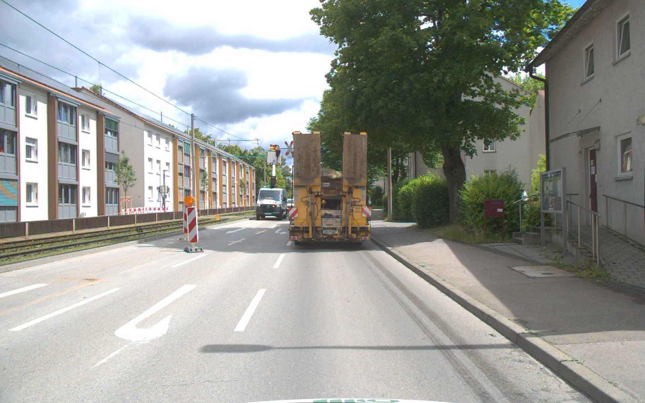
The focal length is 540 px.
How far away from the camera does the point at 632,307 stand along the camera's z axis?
6962 mm

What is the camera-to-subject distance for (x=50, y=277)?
1076 centimetres

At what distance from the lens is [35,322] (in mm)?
6832

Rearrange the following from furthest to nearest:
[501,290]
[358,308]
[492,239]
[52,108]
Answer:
[52,108], [492,239], [501,290], [358,308]

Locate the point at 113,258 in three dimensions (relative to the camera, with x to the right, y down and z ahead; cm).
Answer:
(-564, 151, 1430)

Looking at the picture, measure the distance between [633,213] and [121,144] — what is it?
48.1m

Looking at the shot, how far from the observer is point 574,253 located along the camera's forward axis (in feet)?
40.6

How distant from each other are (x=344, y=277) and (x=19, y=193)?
2698cm

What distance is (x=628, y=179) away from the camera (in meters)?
13.0

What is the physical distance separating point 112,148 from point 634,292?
4250cm

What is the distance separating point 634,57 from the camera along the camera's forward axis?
41.0 ft

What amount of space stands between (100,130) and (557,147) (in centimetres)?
3496

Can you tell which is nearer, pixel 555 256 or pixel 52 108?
pixel 555 256

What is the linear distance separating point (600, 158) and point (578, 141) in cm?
184

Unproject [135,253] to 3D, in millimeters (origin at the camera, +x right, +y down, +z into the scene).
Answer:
(-5556, 1528, 15673)

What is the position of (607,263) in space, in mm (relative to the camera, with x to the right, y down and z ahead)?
(4912, 1093, 9514)

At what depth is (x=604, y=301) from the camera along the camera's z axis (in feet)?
24.2

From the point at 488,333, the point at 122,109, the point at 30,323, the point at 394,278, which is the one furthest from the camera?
the point at 122,109

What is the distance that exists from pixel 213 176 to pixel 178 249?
61.1m

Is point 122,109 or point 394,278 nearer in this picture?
point 394,278

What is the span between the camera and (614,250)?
11157 mm

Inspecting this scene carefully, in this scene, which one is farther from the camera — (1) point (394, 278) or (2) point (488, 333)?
(1) point (394, 278)

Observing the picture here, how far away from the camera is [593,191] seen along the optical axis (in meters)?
15.6
